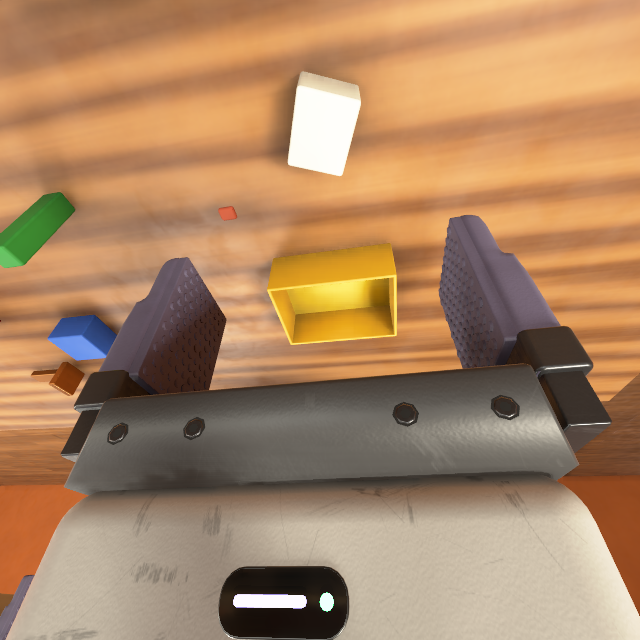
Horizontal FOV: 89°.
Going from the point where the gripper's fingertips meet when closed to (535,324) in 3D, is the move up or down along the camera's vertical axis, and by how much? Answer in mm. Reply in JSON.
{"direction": "down", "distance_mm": 19}

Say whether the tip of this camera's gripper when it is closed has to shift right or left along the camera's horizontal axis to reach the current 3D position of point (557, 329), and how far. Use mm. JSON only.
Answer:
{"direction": "right", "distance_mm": 53}

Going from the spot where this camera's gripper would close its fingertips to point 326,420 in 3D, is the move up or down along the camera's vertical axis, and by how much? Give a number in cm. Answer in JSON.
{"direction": "down", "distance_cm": 3.7}

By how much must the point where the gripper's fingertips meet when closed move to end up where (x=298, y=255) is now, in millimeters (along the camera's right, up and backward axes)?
(-21, 44, -181)

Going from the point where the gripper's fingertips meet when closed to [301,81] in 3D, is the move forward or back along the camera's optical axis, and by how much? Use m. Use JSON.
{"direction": "forward", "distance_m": 0.056}

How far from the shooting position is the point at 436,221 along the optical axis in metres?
0.28

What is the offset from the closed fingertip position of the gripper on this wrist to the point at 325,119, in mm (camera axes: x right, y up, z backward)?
(3, 103, -63)

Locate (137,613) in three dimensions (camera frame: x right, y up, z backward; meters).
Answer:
(-0.027, -0.044, -0.048)

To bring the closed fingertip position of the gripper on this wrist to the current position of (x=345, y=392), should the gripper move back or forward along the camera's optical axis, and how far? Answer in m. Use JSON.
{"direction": "back", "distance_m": 0.064}

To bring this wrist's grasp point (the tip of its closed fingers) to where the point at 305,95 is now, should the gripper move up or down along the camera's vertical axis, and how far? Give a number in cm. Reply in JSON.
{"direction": "up", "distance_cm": 11.1}

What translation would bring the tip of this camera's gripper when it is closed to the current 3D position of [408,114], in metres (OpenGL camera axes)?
(0.060, 0.121, -0.088)

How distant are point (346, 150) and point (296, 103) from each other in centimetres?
4.0

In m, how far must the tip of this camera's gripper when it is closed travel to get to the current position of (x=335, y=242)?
0.18

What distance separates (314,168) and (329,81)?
4.9 cm

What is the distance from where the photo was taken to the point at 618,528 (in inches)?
120.05

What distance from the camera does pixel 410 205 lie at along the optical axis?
0.884 ft

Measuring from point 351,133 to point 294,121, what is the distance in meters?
0.04

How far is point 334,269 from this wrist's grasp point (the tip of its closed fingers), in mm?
161

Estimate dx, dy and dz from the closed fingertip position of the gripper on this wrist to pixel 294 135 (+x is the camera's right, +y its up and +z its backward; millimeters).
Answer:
(-16, 97, -71)

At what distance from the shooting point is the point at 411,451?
0.06 meters
